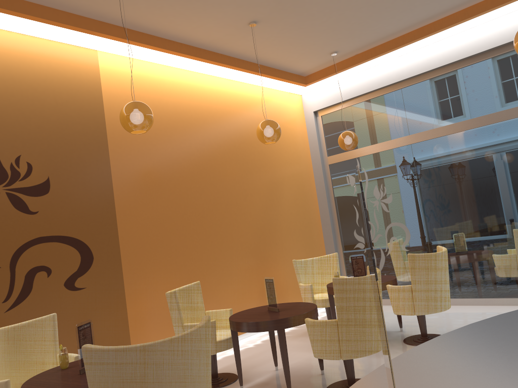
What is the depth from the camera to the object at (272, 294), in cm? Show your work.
Opposite edges: (268, 277), (273, 311)
Actual span across the line of sight ≈ 33.7 cm
Span in pixels = √((273 - 268)² + (311 - 277)²) = 34 px
Focal length ≈ 450 px
Depth = focal length · actual span / span in pixels = 450 · 33.7 / 34 = 446.0 cm
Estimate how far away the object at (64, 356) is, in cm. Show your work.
Opposite edges: (61, 344), (63, 369)
Actual span across the line of sight ≈ 18.3 cm
Span in pixels = √((63 - 61)² + (369 - 344)²) = 25 px
Depth = focal length · actual span / span in pixels = 450 · 18.3 / 25 = 329.4 cm
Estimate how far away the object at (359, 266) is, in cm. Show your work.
Opposite edges: (357, 254), (357, 276)
Actual span across the line of sight ≈ 28.1 cm
Span in pixels = 276 - 254 = 22 px
Depth = focal length · actual span / span in pixels = 450 · 28.1 / 22 = 574.8 cm
